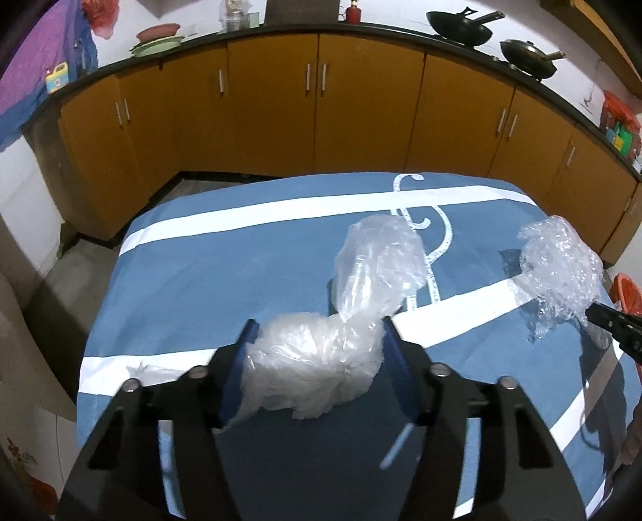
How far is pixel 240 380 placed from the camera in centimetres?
8.7

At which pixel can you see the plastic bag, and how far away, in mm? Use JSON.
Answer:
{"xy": [341, 320], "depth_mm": 111}

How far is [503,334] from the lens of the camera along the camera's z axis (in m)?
0.136

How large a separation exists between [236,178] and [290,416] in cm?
127.4

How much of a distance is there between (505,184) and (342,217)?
300 mm

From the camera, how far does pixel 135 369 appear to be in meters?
0.108

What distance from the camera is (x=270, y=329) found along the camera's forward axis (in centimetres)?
10.7

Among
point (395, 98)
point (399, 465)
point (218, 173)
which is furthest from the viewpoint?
point (218, 173)

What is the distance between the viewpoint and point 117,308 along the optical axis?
0.444ft

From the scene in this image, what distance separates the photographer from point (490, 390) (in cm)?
6.3

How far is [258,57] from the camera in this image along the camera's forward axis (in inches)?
27.15

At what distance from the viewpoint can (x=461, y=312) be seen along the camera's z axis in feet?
0.490

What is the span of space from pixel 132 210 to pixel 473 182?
4.128 feet

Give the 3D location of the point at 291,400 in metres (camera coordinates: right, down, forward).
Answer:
(-0.013, 0.063, 0.098)

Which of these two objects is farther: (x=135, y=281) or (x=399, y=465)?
(x=135, y=281)

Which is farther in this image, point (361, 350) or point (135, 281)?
point (135, 281)

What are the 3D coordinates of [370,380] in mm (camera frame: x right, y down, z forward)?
(23, 56, 104)

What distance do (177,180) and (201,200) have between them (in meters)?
1.260
